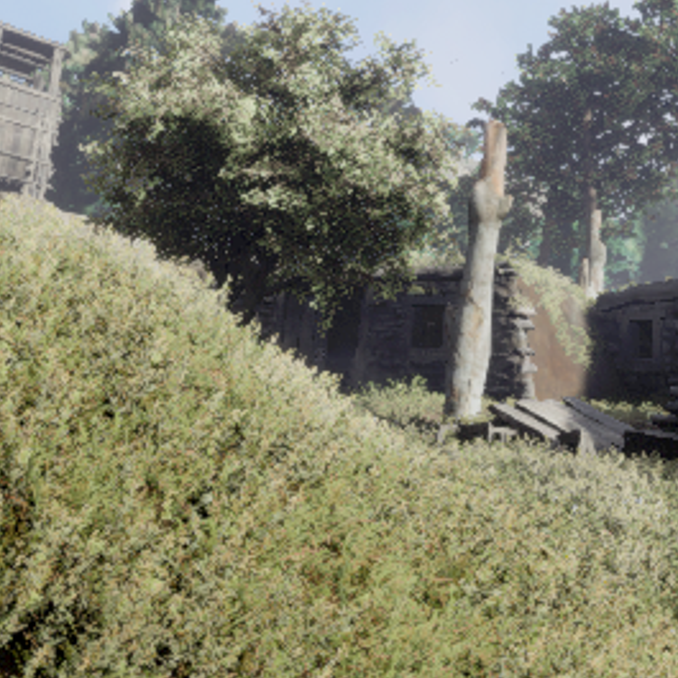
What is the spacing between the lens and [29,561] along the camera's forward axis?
5.28 feet

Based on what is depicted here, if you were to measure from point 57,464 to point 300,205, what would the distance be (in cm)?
1100

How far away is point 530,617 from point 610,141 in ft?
96.2

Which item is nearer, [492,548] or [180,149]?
[492,548]

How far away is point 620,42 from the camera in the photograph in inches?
1134

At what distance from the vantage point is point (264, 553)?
1936mm

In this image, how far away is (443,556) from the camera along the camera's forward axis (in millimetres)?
2399

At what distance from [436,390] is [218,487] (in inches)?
582

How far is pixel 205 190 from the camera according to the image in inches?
513

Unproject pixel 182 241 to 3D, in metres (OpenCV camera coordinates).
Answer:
(-3.14, -2.02, 16.00)

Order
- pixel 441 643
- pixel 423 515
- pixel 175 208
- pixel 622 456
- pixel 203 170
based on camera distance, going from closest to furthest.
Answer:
pixel 441 643
pixel 423 515
pixel 622 456
pixel 203 170
pixel 175 208

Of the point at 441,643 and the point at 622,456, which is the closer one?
the point at 441,643

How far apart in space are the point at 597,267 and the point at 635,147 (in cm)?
1254

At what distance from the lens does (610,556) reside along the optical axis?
5.81 metres

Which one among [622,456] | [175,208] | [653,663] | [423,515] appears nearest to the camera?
[653,663]

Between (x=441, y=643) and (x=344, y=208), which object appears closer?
(x=441, y=643)

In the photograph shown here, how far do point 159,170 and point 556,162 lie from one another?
20.0m

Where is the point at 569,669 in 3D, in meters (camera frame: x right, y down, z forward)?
(0.56, 0.79, 2.24)

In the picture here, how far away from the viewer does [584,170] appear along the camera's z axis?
2908 centimetres

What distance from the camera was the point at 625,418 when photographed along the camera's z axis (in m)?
13.0

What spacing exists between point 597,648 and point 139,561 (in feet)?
4.03

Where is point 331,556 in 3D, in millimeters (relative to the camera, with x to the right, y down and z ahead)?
(-28, 513, 2122)

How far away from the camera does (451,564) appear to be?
2.36 metres
